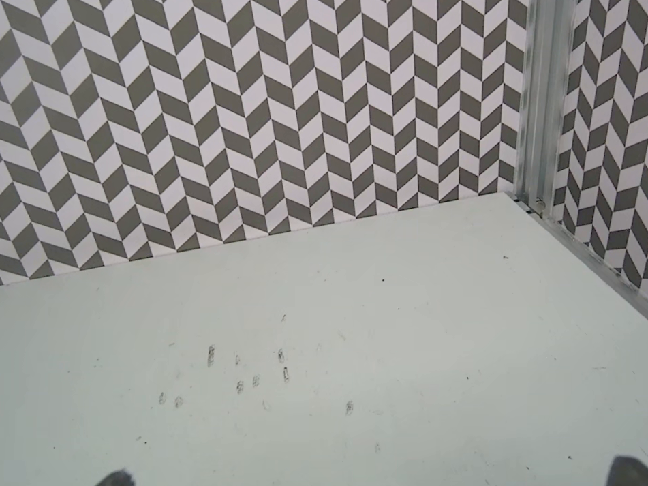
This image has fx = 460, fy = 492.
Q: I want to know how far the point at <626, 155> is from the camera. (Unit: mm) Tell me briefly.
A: It's roughly 388 millimeters from the lens.
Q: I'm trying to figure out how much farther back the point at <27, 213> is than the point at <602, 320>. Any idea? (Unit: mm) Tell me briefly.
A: 157 millimeters farther.
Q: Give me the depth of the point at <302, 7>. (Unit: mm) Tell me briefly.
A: About 419 millimeters from the camera.
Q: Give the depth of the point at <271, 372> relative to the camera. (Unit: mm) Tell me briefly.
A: Roughly 319 millimeters from the viewpoint.
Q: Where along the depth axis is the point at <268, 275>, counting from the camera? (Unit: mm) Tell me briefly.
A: The camera is 426 millimeters from the point at <268, 275>.
